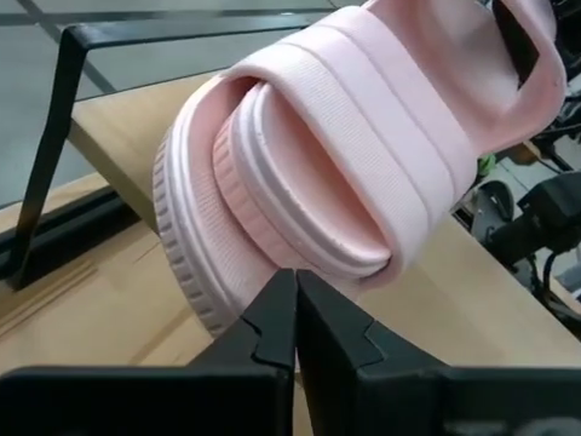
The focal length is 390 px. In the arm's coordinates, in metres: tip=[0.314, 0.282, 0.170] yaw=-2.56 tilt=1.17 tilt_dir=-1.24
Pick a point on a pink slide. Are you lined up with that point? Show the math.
Pink slide: pixel (326, 143)
Spot straight below the gripper: below the image
Error right in the image ≈ -0.001 m
Error up in the image ≈ 0.042 m
Image right, in the arm's axes = (cos(yaw), sin(yaw)) = (cos(-2.56), sin(-2.56)) = (-0.836, -0.549)
Image up, in the arm's axes = (-sin(yaw), cos(yaw)) = (0.549, -0.836)
Move = error right × image right + error up × image up = -0.001 × (-0.836, -0.549) + 0.042 × (0.549, -0.836) = (0.024, -0.035) m
Target = tip + move = (0.314, 0.282) + (0.024, -0.035) = (0.338, 0.247) m
Distance to move = √(0.024² + (-0.035)²) = 0.042 m
Lined up (within 0.02 m)? 0.042 ≥ 0.02, so no
